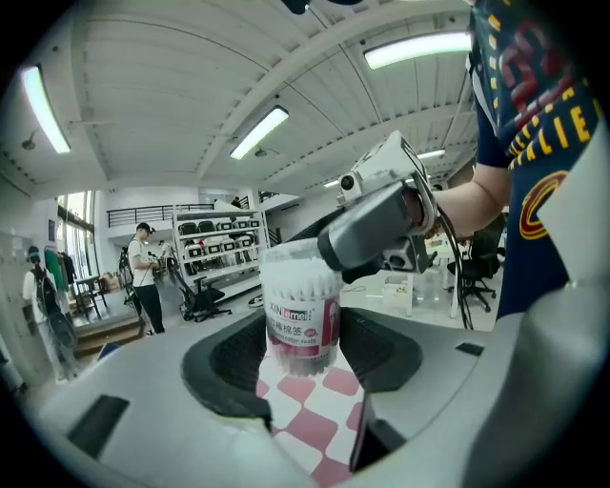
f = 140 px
Given the point at (x=173, y=195) and the point at (x=189, y=307), return the one closer to the camera.
Answer: The point at (x=189, y=307).
what is distance of the point at (x=191, y=167) to the camera
Round it.
Answer: 2.4 meters.
Measure the straight-line distance from the point at (x=235, y=155) to the point at (x=296, y=227). Round it.
Answer: 4.5 meters.
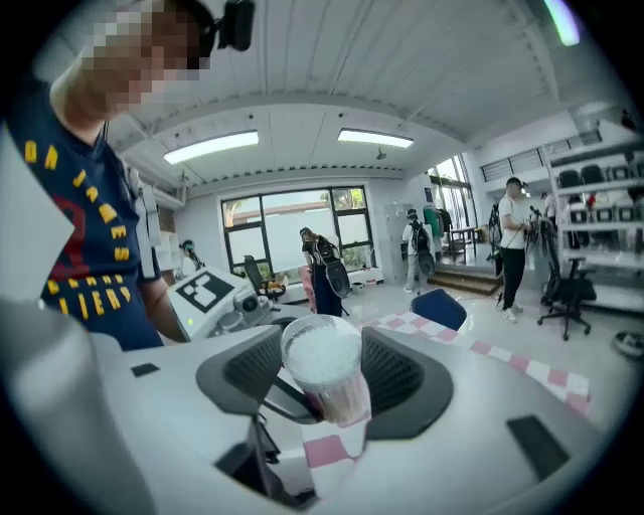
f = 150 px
what is distance of the point at (x=192, y=222) to the camera
Round it.
Answer: 2.8 meters.
Measure the straight-line distance from the point at (x=263, y=238) to the point at (x=192, y=222). Round it.
Answer: 1.7 meters.
